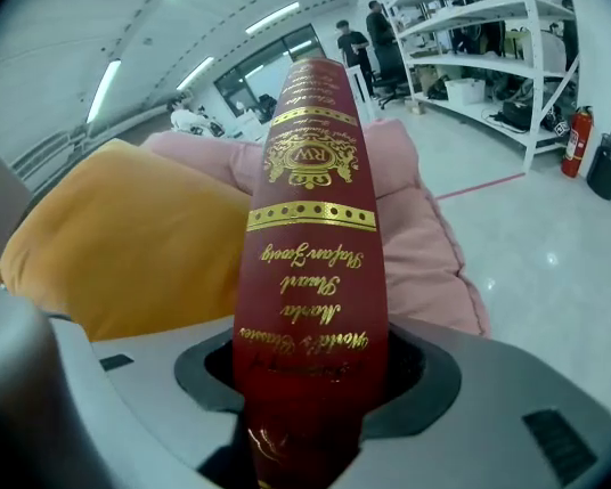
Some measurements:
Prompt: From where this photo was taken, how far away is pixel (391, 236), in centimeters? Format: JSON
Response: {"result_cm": 28.5}

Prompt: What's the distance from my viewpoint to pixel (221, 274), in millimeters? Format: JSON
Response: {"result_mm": 215}

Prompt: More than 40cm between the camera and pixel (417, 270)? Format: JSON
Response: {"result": false}

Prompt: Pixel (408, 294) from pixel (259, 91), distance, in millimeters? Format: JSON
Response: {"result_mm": 6329}

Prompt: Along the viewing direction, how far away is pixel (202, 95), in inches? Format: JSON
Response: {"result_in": 147.6}

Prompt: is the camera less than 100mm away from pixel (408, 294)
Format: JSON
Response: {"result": false}

